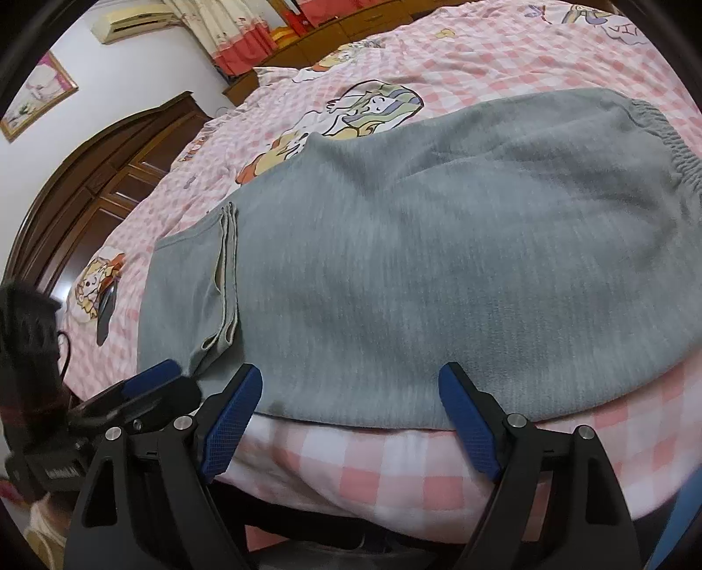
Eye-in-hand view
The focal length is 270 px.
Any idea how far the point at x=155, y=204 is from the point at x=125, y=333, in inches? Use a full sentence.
A straight line from the point at x=155, y=204 to the point at x=125, y=333 would be 21.1 in long.
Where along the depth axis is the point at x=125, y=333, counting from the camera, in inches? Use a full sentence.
The z-distance from the camera to the point at x=125, y=333 is 12.6 in.
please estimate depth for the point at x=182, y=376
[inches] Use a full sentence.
In camera coordinates, the point at x=182, y=376 has a depth of 4.2 in.
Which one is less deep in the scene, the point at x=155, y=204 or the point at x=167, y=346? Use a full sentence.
In the depth comparison of the point at x=155, y=204 and the point at x=167, y=346, the closer one is the point at x=167, y=346.
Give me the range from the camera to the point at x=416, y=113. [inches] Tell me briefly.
The point at x=416, y=113 is at a depth of 8.1 in.
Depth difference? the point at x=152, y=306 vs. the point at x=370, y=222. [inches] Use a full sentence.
Subtracting the depth of the point at x=370, y=222 from that of the point at x=152, y=306 gives 2.9 in.
